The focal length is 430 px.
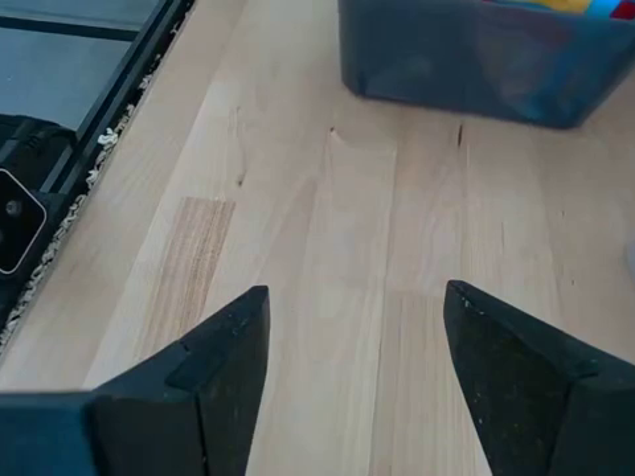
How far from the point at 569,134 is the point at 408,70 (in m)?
0.123

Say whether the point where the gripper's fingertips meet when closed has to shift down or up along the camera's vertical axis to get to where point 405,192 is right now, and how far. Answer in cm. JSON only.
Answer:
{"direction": "up", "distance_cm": 4.7}

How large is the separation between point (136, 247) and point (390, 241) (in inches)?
5.81

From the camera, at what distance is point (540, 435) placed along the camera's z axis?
68mm

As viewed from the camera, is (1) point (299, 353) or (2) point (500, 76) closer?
(1) point (299, 353)

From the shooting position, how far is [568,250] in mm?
252

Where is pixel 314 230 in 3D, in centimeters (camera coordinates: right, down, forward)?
(-0.2, -0.4, 25.6)

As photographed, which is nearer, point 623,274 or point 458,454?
point 458,454

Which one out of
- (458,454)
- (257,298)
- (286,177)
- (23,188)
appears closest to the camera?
(257,298)

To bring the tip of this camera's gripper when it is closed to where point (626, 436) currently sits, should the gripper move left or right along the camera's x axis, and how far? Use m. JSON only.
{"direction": "right", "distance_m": 0.028}

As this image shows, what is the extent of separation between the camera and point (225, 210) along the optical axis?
0.862 ft

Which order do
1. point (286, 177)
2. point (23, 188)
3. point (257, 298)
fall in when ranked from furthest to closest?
point (286, 177)
point (23, 188)
point (257, 298)

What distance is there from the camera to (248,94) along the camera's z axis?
1.047 feet

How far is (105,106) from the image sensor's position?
1.008 feet

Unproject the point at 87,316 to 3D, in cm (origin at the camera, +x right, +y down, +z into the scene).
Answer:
(-12.2, 4.2, 22.6)

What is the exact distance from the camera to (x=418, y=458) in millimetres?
193

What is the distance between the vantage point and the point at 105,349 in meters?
0.216

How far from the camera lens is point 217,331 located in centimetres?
7.9

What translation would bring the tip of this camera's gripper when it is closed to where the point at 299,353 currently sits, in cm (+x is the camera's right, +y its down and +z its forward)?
(-1.8, 4.0, 10.8)

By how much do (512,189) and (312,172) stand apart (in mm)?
128

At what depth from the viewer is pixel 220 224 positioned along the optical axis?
257 mm

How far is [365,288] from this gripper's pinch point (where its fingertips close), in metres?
0.129

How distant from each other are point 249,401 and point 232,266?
162 millimetres

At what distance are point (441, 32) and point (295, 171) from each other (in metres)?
0.122

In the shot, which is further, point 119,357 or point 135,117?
point 135,117

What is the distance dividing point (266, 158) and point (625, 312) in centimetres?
22.6

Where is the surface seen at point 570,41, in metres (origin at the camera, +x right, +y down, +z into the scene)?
(0.146, -0.114, 0.249)
